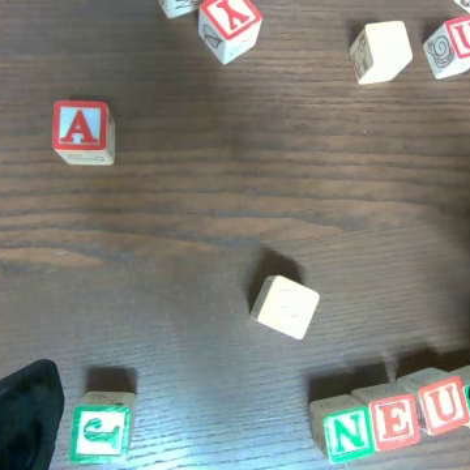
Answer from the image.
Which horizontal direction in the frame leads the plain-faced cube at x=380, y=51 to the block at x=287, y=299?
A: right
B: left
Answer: B
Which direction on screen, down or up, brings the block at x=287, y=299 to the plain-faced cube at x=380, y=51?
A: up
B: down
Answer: A
